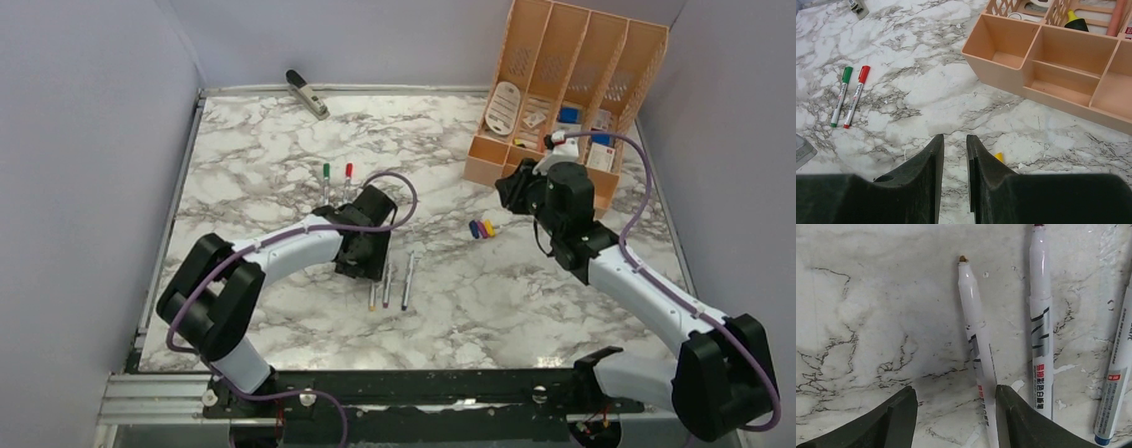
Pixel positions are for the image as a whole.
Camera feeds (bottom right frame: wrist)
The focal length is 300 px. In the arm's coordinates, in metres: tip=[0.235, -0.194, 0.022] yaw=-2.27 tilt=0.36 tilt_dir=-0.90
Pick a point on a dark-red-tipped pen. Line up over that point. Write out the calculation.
Dark-red-tipped pen: pixel (1041, 320)
Where the gripper would land: (954, 381)
Error right in the picture ≈ 0.039 m
Error up in the picture ≈ 0.038 m
Picture right, in the arm's axes = (cos(yaw), sin(yaw)) = (cos(-2.27), sin(-2.27)) = (-0.644, -0.765)
Picture up, in the arm's axes = (-sin(yaw), cos(yaw)) = (0.765, -0.644)
Move = error right × picture right + error up × picture up = 0.039 × (-0.644, -0.765) + 0.038 × (0.765, -0.644) = (0.004, -0.054) m
Target = tip + move = (0.235, -0.194) + (0.004, -0.054) = (0.239, -0.248) m
Length of the move = √(0.004² + (-0.054)²) = 0.054 m
Lined up before the move (within 0.02 m)? 0.054 ≥ 0.02, so no
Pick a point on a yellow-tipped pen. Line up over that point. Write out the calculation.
Yellow-tipped pen: pixel (978, 343)
Where the gripper would land: (954, 381)
Error right in the picture ≈ 0.011 m
Error up in the picture ≈ 0.025 m
Picture right, in the arm's axes = (cos(yaw), sin(yaw)) = (cos(-2.27), sin(-2.27)) = (-0.644, -0.765)
Picture up, in the arm's axes = (-sin(yaw), cos(yaw)) = (0.765, -0.644)
Move = error right × picture right + error up × picture up = 0.011 × (-0.644, -0.765) + 0.025 × (0.765, -0.644) = (0.012, -0.025) m
Target = tip + move = (0.235, -0.194) + (0.012, -0.025) = (0.247, -0.219) m
Length of the move = √(0.012² + (-0.025)²) = 0.028 m
Lined up before the move (within 0.02 m)? 0.028 ≥ 0.02, so no
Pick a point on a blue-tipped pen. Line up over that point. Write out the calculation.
Blue-tipped pen: pixel (1129, 320)
Where the gripper would land: (954, 381)
Error right in the picture ≈ 0.081 m
Error up in the picture ≈ 0.036 m
Picture right, in the arm's axes = (cos(yaw), sin(yaw)) = (cos(-2.27), sin(-2.27)) = (-0.644, -0.765)
Picture up, in the arm's axes = (-sin(yaw), cos(yaw)) = (0.765, -0.644)
Move = error right × picture right + error up × picture up = 0.081 × (-0.644, -0.765) + 0.036 × (0.765, -0.644) = (-0.025, -0.085) m
Target = tip + move = (0.235, -0.194) + (-0.025, -0.085) = (0.210, -0.279) m
Length of the move = √((-0.025)² + (-0.085)²) = 0.089 m
Lined up before the move (within 0.02 m)? 0.089 ≥ 0.02, so no
